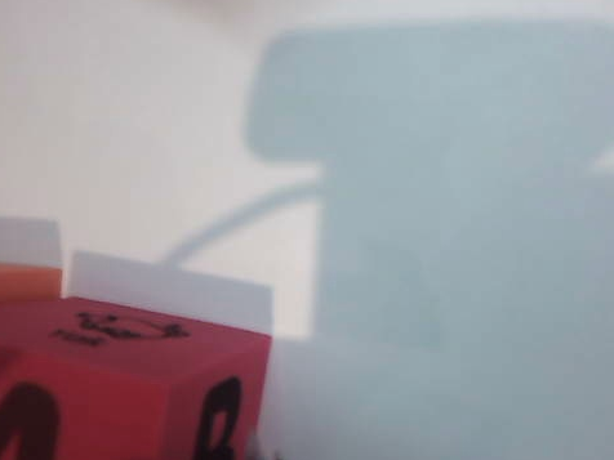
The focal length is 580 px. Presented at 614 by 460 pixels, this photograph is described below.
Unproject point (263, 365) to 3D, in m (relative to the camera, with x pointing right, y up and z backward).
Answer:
(-0.010, -0.030, -0.130)

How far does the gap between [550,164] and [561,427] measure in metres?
0.054

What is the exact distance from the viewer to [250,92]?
13.7cm

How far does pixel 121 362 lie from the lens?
93 millimetres

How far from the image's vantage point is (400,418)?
126 mm

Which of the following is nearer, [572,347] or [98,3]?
[572,347]

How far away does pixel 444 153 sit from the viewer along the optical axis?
12.6cm

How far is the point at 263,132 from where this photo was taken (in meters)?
0.136

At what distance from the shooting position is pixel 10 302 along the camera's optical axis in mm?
125

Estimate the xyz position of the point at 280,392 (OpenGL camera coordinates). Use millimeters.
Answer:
(-6, -37, -132)

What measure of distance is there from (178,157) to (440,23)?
0.218 ft

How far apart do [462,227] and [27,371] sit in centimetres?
8.6

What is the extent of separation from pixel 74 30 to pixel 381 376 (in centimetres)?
11.1

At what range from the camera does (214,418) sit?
0.105m

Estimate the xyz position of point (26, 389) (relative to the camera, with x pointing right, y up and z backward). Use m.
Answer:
(-0.043, -0.024, -0.090)

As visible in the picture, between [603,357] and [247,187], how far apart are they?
84 millimetres

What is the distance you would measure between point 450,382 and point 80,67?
11.5 cm

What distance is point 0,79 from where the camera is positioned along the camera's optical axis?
153mm

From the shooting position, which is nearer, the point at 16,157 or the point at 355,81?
the point at 355,81

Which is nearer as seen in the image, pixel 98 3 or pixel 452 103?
pixel 452 103

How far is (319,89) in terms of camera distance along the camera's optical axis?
0.133 m
